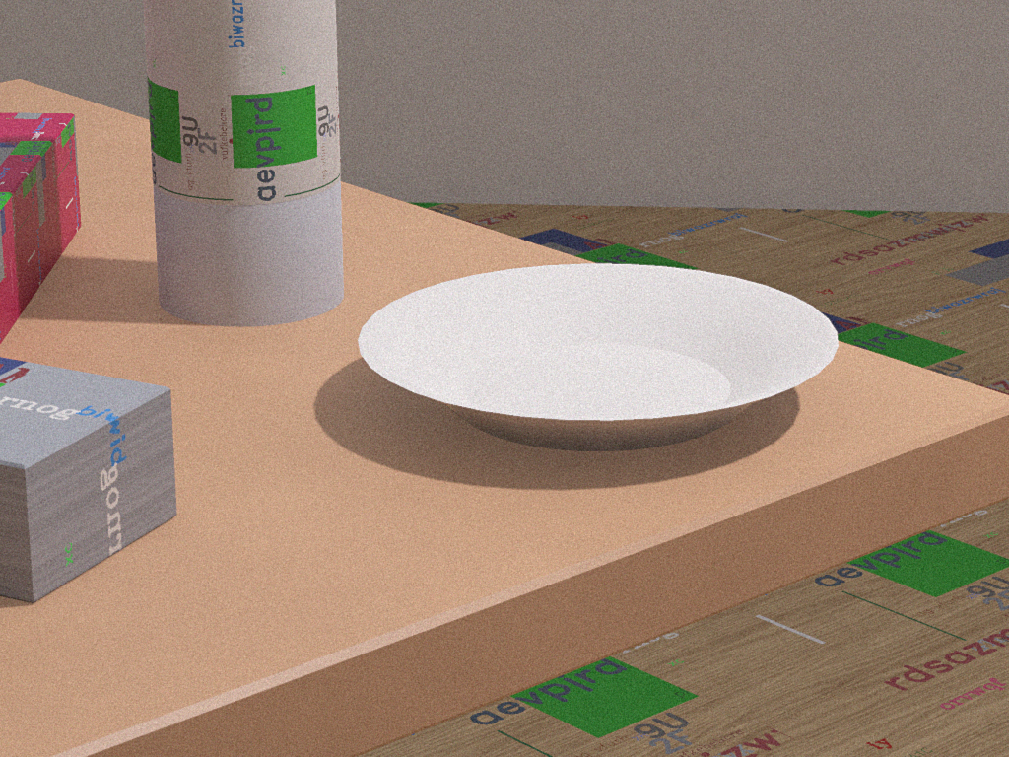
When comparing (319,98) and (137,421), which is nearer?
(137,421)

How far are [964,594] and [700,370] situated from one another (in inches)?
69.57

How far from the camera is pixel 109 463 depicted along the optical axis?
0.81 meters

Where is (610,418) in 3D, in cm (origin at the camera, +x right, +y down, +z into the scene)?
(2.9, 1.1, 85.3)

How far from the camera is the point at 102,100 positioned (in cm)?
377.5

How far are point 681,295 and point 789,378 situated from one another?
8.5 centimetres

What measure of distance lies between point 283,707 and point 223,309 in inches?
10.33

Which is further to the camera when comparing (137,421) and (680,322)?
(680,322)

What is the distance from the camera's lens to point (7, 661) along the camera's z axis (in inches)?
29.79

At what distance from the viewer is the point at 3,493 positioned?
30.77 inches

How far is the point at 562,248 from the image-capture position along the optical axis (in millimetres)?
3598

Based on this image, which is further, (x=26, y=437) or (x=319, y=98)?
(x=319, y=98)

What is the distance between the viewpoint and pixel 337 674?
0.76 m

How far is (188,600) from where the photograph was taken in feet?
2.59

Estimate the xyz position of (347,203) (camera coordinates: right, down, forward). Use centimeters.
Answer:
(-5.6, -6.2, 111.9)

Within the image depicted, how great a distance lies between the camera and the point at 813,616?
8.606ft

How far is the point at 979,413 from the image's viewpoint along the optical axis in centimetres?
91.0

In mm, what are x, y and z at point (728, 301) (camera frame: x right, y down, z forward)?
(69, -24, 959)

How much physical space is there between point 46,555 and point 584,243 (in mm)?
2839

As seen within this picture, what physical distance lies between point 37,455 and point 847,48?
295.6cm

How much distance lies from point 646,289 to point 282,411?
0.13m
